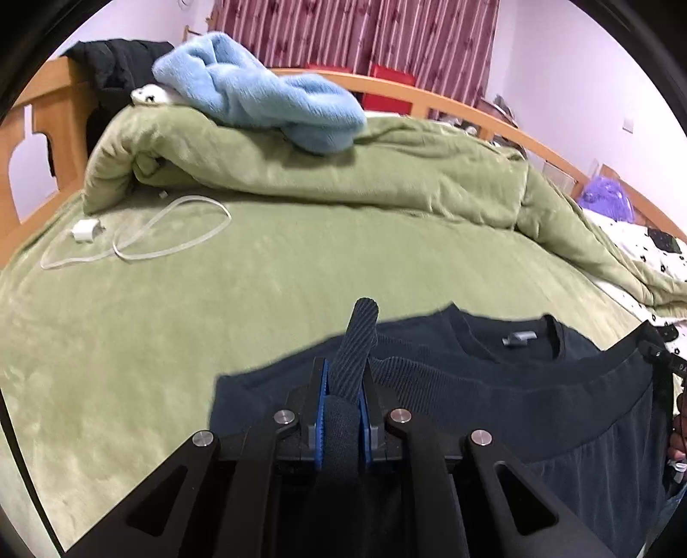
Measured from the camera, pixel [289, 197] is 0.393 meters away.
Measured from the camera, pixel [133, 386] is 0.148 meters away.
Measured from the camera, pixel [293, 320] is 0.224 meters away.
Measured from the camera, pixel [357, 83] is 0.620 meters away.
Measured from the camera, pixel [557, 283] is 0.367 meters away.
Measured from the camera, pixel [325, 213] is 0.378 meters away.
